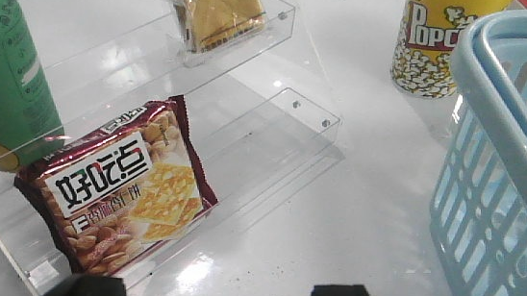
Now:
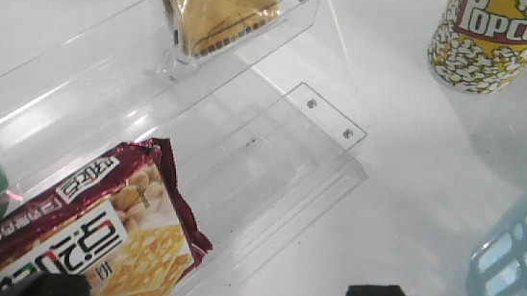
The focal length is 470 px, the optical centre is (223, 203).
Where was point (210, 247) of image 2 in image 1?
[216, 201]
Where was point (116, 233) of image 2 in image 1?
[144, 160]
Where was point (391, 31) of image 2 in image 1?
[361, 58]
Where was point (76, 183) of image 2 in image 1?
[115, 123]
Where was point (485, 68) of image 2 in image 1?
[433, 74]
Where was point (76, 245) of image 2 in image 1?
[115, 163]
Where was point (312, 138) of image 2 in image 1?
[298, 131]
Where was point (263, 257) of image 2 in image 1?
[259, 213]
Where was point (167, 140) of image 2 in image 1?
[182, 96]
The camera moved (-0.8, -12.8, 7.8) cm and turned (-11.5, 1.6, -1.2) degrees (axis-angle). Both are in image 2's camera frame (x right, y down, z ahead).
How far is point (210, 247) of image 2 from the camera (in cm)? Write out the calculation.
In image 1: (216, 201)
Lens distortion: small
With the camera's turn undone = (216, 201) rotated by (11.5, -1.6, 1.2) degrees = (204, 105)
Parallax in y = 105 - 247 = -142 px
Pixels from centre = 105 - 203 = -98 px
Depth = (focal length * move down - pixels from centre * move ahead) / parallax = (470 * (-12.8) - (-98) * 7.8) / (-142) = (-6016 - (-764.4)) / (-142) = -5251.6 / (-142) = 37.0 cm
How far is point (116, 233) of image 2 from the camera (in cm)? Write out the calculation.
In image 1: (144, 160)
Lens distortion: small
With the camera's turn undone = (144, 160) rotated by (11.5, -1.6, 1.2) degrees = (129, 59)
Parallax in y = 59 - 233 = -174 px
Pixels from centre = 59 - 203 = -144 px
Depth = (focal length * move down - pixels from centre * move ahead) / parallax = (470 * (-12.8) - (-144) * 7.8) / (-174) = (-6016 - (-1123.2)) / (-174) = -4892.8 / (-174) = 28.1 cm
